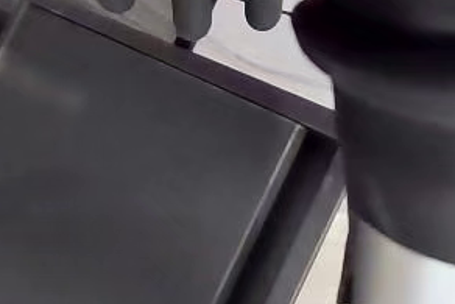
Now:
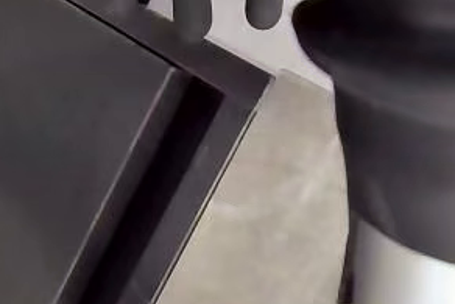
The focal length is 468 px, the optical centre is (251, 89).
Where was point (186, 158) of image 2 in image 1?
[310, 184]
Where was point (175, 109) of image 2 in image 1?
[298, 152]
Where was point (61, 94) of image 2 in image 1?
[202, 146]
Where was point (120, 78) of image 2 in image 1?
[251, 133]
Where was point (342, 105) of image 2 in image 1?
on the gripper
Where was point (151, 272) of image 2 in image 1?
[291, 264]
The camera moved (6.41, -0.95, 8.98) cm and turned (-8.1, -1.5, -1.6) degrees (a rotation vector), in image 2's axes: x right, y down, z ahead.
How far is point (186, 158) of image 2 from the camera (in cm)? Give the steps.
In image 1: (310, 184)
Lens distortion: small
With the camera's turn undone = (310, 184) rotated by (8.1, 1.5, 1.6) degrees = (320, 119)
Shift in x = 320 - 186 = 134 px
Pixels from centre = 320 - 251 = 69 px
Depth = (focal length * move right - pixels from centre * move ahead) / shift = (468 * 6.41 - 69 * 8.98) / 134 = (2999.88 - 619.62) / 134 = 2380.26 / 134 = 17.8 cm
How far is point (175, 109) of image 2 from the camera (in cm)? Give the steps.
In image 1: (298, 152)
Lens distortion: small
With the camera's turn undone = (298, 152) rotated by (8.1, 1.5, 1.6) degrees = (309, 87)
Shift in x = 309 - 175 = 134 px
Pixels from centre = 309 - 251 = 58 px
Depth = (focal length * move right - pixels from centre * move ahead) / shift = (468 * 6.41 - 58 * 8.98) / 134 = (2999.88 - 520.84) / 134 = 2479.04 / 134 = 18.5 cm
